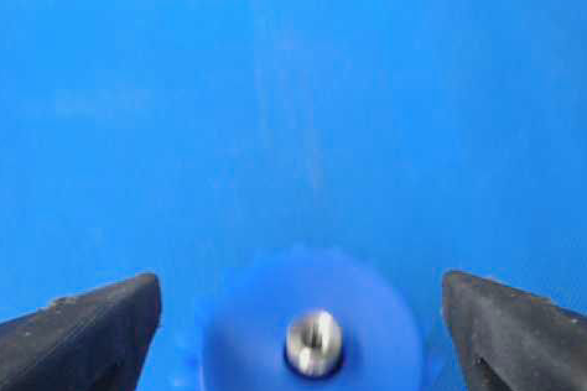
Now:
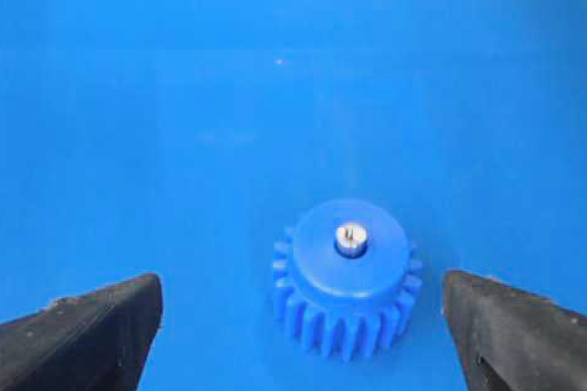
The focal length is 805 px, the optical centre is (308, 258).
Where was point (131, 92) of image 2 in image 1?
out of view
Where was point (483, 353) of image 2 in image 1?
on the gripper
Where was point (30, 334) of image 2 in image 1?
on the gripper
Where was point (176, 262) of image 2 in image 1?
hidden
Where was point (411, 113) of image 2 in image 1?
[408, 52]
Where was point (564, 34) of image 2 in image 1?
out of view
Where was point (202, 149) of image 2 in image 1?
[61, 131]
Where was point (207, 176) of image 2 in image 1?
[70, 181]
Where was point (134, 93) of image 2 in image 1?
out of view
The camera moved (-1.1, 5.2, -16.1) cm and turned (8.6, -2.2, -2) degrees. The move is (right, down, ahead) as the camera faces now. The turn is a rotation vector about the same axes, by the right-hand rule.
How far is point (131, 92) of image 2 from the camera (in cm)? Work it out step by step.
Match in image 1: out of view, so can't triangulate
Depth by eye: about 42.9 cm
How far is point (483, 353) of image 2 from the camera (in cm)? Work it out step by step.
Match in image 1: it moves with the camera, so can't triangulate
Depth by eye: about 13.0 cm
